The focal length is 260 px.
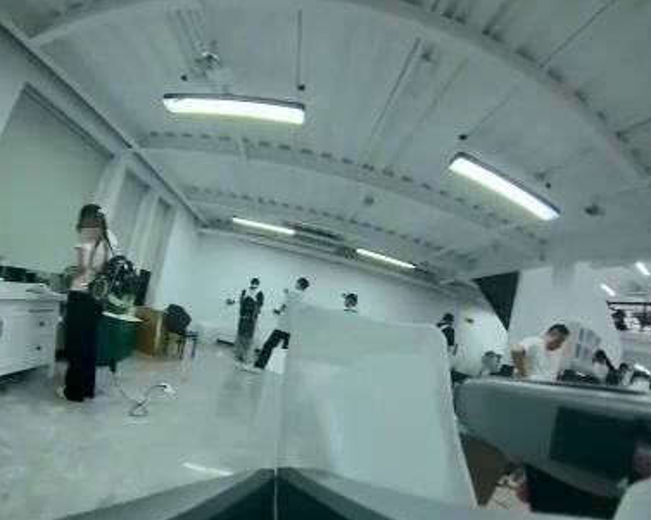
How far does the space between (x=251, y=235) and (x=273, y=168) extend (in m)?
1.964

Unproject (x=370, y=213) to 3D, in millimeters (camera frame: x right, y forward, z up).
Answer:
(710, 4345, 744)

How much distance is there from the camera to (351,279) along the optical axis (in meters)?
5.498

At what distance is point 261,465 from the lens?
1336 millimetres

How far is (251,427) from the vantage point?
1.858 metres

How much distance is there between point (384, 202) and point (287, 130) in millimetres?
1759

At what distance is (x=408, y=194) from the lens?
3158 millimetres

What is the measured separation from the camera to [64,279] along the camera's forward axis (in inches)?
54.46

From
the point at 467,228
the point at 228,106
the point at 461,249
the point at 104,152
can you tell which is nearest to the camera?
the point at 228,106

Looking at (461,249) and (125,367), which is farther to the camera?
(461,249)

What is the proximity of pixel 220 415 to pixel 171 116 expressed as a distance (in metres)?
3.215

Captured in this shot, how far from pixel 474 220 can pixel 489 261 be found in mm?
1674

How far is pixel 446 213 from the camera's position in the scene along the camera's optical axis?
321.7 cm

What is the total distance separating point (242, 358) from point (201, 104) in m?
3.877

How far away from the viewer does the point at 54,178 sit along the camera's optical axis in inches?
74.02

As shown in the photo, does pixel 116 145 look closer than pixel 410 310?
Yes

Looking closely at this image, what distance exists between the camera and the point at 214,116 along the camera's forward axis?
102.57 inches

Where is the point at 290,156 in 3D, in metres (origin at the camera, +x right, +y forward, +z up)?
(-0.362, 3.061, 1.201)

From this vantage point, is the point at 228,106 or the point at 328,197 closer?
the point at 228,106

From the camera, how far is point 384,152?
2.828 metres

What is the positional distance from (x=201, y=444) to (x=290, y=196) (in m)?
3.792

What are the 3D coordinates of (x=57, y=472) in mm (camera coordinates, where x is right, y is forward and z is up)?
(-1294, 565, -954)

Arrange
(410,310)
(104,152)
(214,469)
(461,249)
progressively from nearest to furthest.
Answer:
1. (214,469)
2. (104,152)
3. (461,249)
4. (410,310)
